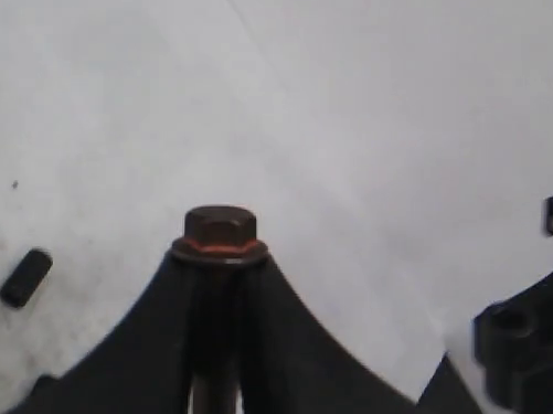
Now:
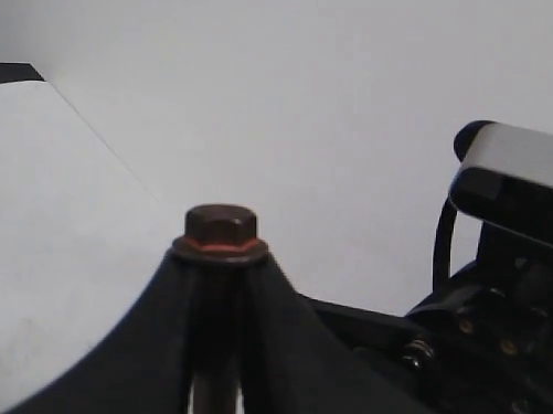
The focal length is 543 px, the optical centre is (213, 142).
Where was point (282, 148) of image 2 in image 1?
[466, 79]
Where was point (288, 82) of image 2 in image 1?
[495, 0]
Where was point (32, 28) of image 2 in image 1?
out of view
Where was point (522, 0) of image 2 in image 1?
out of view
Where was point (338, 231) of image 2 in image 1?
[514, 185]
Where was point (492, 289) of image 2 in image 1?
out of view
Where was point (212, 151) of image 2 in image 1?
[378, 71]
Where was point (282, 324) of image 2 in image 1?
on the gripper
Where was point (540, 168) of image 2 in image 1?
out of view
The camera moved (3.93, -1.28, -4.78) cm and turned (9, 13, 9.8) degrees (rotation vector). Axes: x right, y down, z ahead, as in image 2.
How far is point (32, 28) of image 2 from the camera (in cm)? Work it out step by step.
In image 1: out of view, so can't triangulate
Estimated depth ~ 82.4 cm
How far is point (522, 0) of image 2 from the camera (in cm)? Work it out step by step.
In image 1: out of view, so can't triangulate
Estimated depth ~ 58.9 cm
